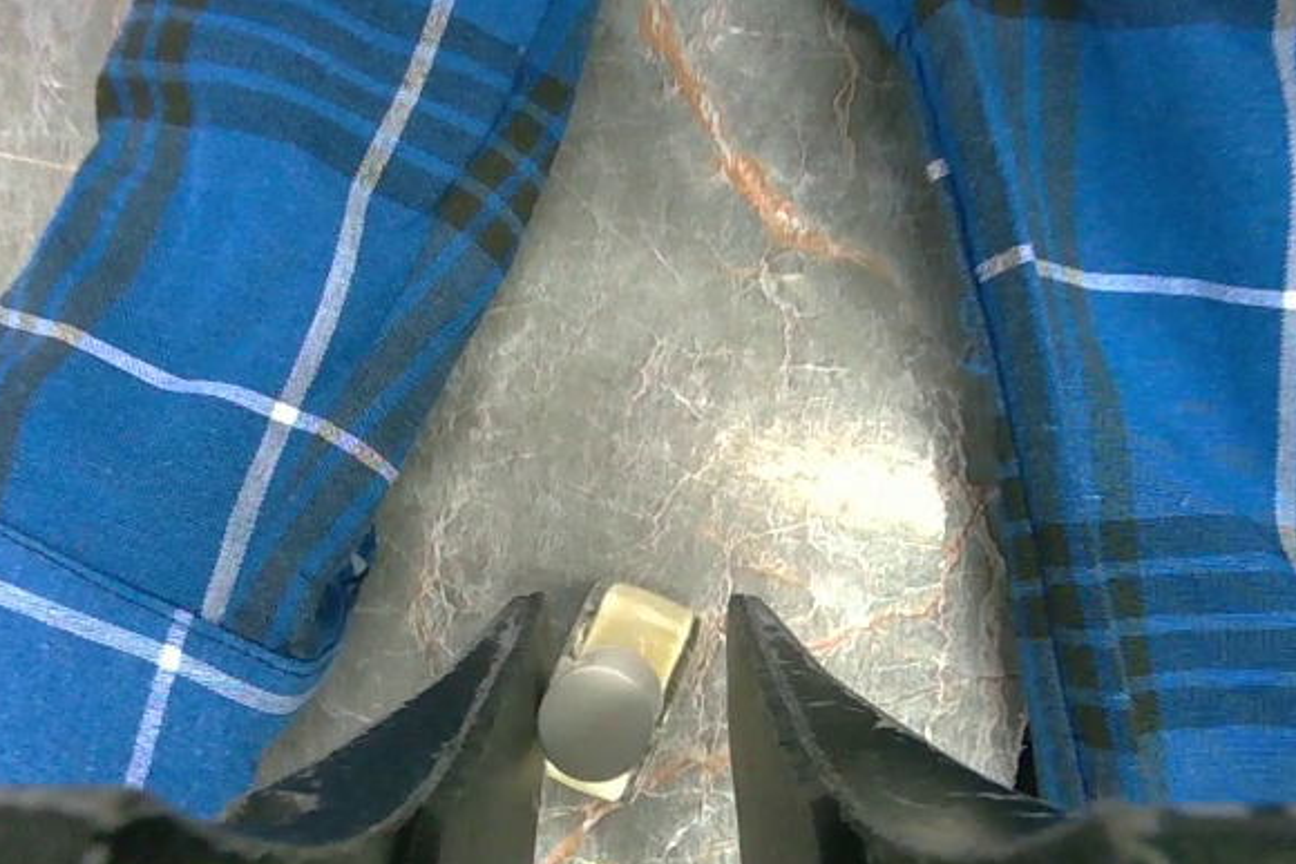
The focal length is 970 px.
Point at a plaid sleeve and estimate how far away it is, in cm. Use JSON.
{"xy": [101, 514], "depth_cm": 14.9}
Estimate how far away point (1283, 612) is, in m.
0.167
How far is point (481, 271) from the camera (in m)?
0.174
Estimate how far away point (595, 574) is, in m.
0.196
